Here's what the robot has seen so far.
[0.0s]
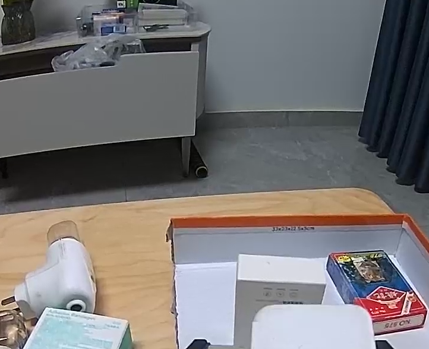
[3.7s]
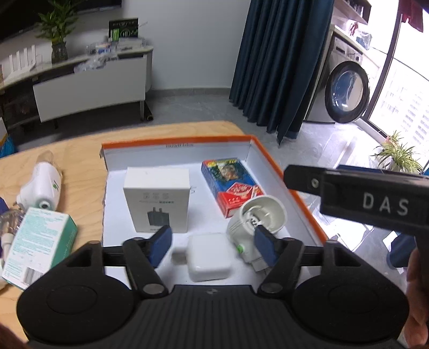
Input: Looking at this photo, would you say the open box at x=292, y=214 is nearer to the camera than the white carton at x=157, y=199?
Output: no
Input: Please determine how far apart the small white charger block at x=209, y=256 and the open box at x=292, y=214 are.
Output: approx. 9.8 centimeters
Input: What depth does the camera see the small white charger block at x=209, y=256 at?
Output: approx. 15.1 centimeters
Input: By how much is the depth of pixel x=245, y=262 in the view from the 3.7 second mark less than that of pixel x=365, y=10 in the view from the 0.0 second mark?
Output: 119.9 centimeters
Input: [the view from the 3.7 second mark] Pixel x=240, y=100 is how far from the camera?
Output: approx. 122.2 centimeters
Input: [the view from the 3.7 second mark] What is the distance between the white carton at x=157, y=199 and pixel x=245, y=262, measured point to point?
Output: approx. 9.7 centimeters
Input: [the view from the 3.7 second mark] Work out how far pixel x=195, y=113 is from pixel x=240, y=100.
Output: approx. 31.5 centimeters
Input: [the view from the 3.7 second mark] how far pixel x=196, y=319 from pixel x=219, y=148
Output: approx. 23.2 centimeters
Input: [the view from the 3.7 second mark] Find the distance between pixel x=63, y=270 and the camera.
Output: approx. 5.8 centimeters
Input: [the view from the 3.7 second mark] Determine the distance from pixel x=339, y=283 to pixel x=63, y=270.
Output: approx. 10.6 centimeters
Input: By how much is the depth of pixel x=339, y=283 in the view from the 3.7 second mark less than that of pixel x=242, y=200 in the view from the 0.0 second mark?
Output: 40.3 centimeters
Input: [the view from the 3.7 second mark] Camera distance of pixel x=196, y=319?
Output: approx. 4.6 centimeters
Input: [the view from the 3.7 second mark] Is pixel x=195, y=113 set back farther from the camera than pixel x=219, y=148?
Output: yes
